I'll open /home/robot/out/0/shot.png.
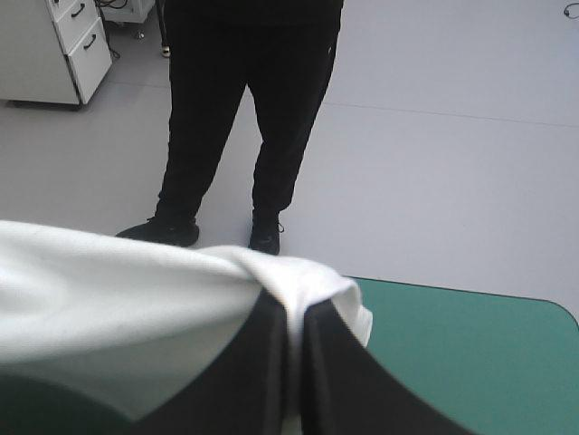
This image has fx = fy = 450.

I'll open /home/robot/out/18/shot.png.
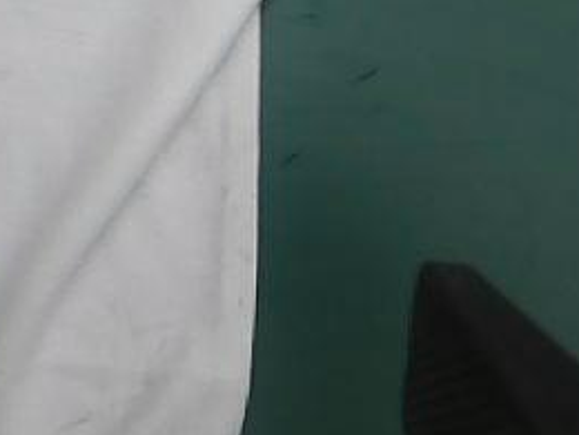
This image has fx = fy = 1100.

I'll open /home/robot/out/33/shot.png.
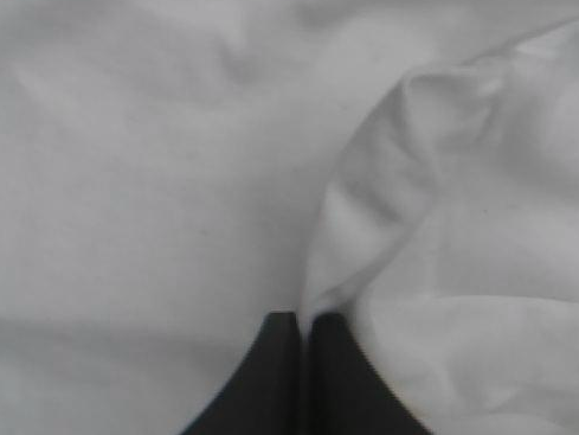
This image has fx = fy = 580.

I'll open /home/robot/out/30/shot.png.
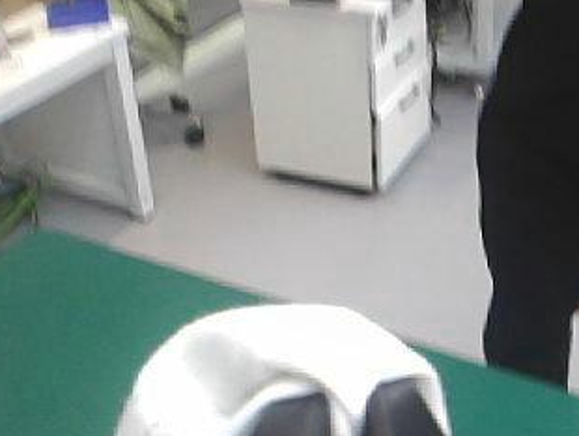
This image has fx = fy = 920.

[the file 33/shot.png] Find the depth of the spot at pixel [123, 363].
about 0.2 m
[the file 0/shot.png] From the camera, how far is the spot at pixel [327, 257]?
about 1.6 m
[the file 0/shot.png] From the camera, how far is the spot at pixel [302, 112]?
about 1.1 m
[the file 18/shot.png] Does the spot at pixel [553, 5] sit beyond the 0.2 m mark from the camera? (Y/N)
Y
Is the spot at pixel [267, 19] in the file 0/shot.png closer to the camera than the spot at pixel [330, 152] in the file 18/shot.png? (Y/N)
N
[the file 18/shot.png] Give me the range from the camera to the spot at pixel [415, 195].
about 0.3 m
